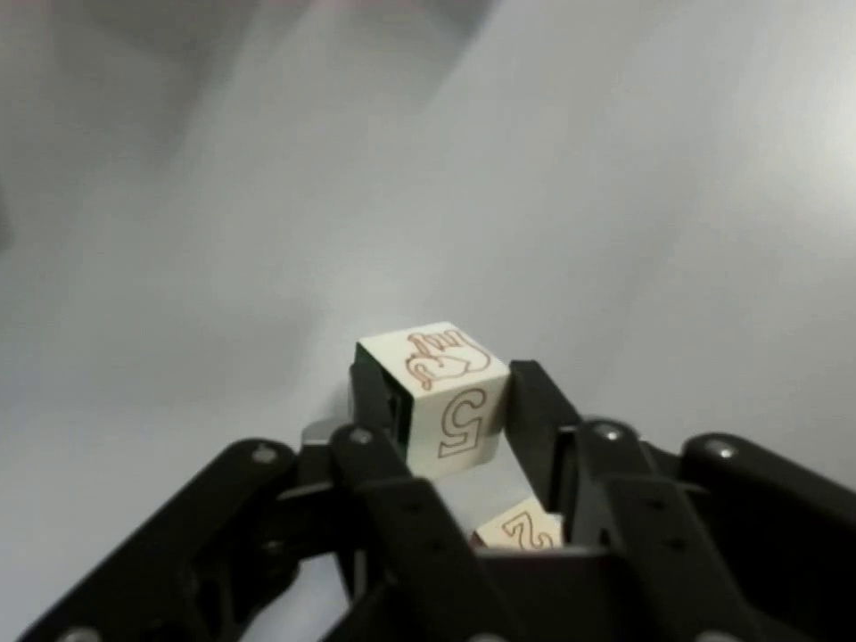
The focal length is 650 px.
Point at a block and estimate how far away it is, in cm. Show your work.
Position in the image: (446, 377)
Endpoints: (414, 327), (479, 463)
Span in the image = √((479 - 414)² + (463 - 327)²) = 151 px
Actual span ≈ 3.9 cm
Distance = focal length · actual span / span in the image = 650 · 3.9 / 151 = 16.8 cm
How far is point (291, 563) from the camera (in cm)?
12.1
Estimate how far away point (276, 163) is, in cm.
16.0
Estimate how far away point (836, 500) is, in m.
0.104
